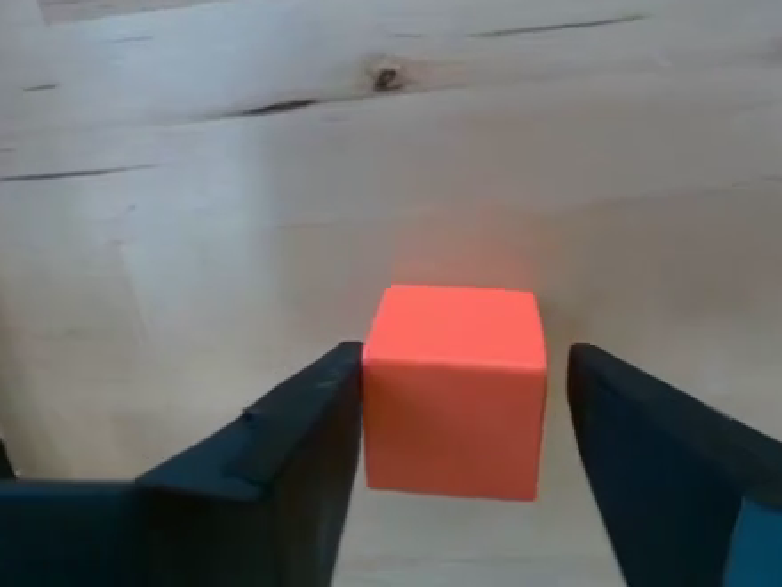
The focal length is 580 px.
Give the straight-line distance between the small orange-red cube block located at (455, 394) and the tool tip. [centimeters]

I estimate 1.7 cm.

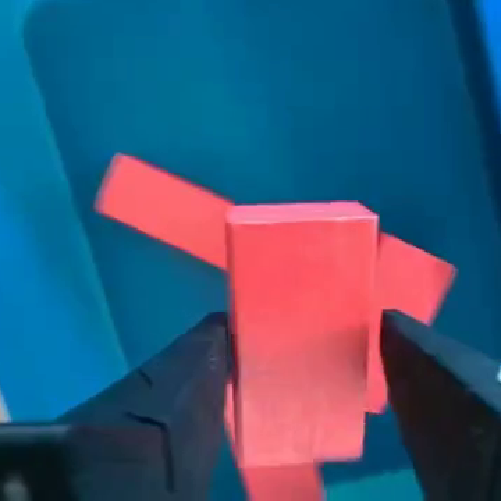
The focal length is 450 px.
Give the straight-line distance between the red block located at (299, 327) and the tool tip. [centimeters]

I estimate 1.3 cm.

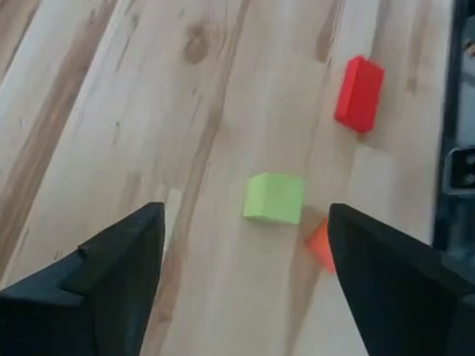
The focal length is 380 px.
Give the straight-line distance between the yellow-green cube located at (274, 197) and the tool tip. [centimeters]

I estimate 15.1 cm.

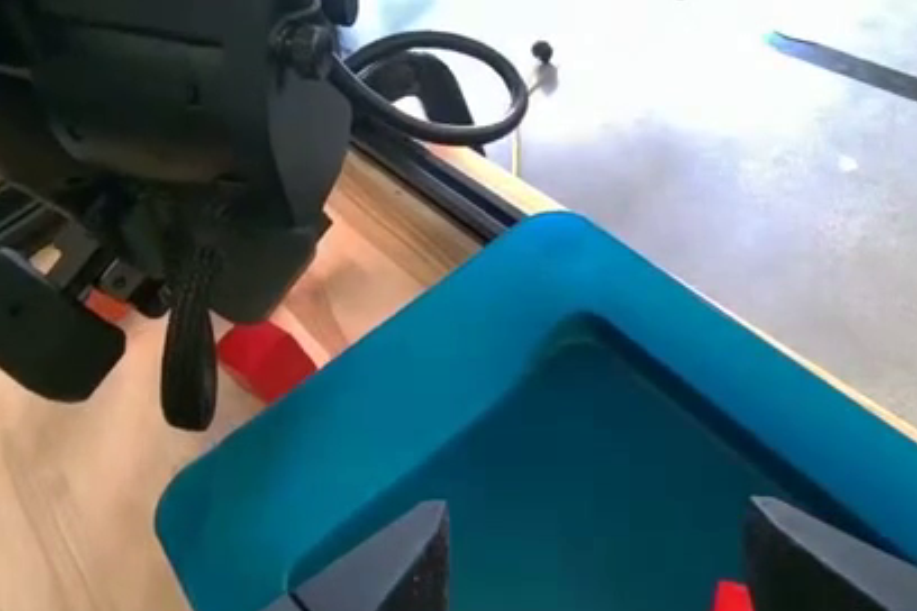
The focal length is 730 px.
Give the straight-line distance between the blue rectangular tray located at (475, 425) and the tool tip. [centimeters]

I estimate 21.0 cm.

